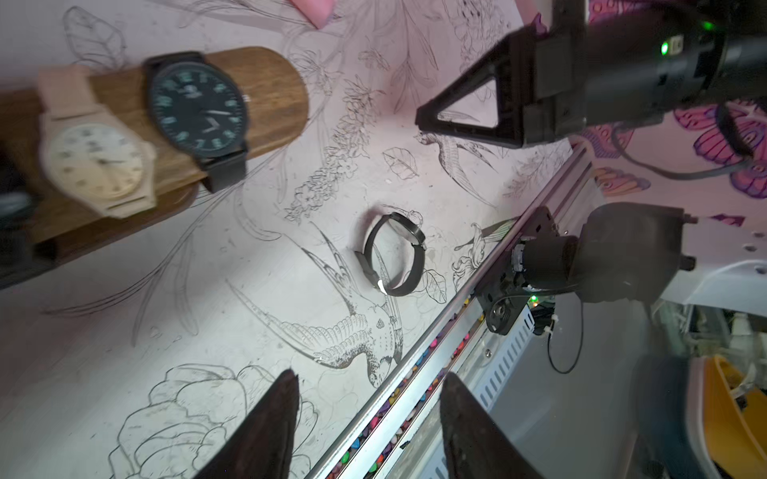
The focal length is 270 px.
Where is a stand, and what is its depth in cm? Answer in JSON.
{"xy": [266, 95], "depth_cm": 14.5}
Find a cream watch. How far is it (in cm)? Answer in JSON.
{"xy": [98, 166], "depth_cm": 10.5}
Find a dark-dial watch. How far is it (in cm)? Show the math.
Position in the image: (197, 112)
Opposite edges: (168, 141), (236, 85)
Span in pixels = √((236 − 168)² + (141 − 85)²) = 88 px
Physical span ≈ 4.0 cm
Distance = focal length × physical span ÷ span in pixels = 270 × 4.0 ÷ 88 = 12.3 cm
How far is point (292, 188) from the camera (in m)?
0.233
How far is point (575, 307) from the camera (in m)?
0.436
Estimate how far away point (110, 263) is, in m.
0.170
